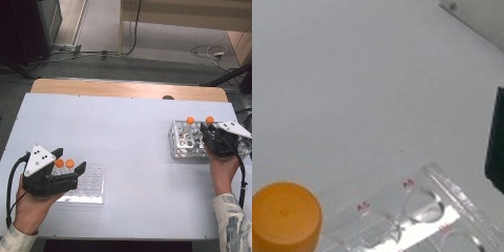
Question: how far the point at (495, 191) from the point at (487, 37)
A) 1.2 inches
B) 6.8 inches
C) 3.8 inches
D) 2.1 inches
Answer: B)

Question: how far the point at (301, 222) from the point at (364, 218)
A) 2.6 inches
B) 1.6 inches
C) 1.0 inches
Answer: A)

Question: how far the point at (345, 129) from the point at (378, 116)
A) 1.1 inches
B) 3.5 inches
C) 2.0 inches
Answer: A)

